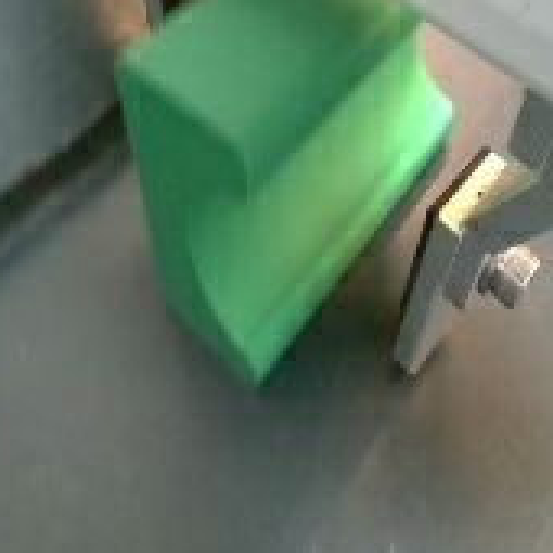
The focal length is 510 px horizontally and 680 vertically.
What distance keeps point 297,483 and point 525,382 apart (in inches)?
2.50

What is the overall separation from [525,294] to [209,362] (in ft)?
0.298

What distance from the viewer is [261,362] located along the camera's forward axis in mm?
125

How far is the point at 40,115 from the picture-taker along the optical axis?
15.8cm

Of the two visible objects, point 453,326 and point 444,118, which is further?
point 444,118

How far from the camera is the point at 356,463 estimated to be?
0.121 metres

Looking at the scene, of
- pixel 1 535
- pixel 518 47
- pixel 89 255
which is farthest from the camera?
pixel 89 255

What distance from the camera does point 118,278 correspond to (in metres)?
0.148

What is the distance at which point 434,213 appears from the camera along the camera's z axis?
0.358 ft

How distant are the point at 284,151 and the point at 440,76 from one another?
129 mm

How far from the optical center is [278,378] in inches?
5.20

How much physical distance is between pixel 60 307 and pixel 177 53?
72mm

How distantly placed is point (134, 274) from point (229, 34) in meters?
0.067

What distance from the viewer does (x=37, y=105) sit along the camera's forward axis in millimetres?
158

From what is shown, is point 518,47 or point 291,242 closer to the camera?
point 518,47

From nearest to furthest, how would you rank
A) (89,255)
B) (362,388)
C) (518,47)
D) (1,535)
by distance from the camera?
(518,47)
(1,535)
(362,388)
(89,255)

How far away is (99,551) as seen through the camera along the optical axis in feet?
0.358

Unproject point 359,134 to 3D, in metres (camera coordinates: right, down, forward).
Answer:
(0.022, -0.028, 0.138)

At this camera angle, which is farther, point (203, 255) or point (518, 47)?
point (203, 255)

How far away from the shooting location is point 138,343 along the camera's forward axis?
5.38 inches

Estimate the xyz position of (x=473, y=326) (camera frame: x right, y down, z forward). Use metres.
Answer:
(0.054, 0.011, 0.142)

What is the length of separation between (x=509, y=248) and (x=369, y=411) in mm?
46

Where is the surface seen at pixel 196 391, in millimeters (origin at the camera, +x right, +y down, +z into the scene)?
(-21, 22, 130)
